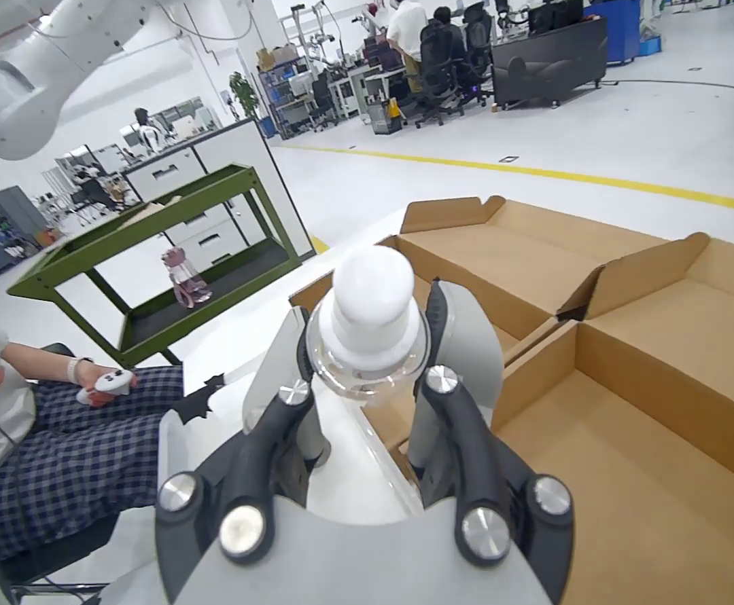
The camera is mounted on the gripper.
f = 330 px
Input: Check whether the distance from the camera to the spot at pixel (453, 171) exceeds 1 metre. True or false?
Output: True.
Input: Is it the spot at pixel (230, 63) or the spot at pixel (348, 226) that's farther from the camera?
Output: The spot at pixel (230, 63).
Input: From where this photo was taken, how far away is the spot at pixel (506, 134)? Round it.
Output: About 2.9 metres.
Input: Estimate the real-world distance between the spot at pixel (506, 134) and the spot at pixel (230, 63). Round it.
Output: About 5.3 metres.
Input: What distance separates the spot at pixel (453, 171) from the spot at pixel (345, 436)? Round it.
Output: About 2.6 metres.
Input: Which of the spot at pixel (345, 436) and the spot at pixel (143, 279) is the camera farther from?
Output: The spot at pixel (143, 279).
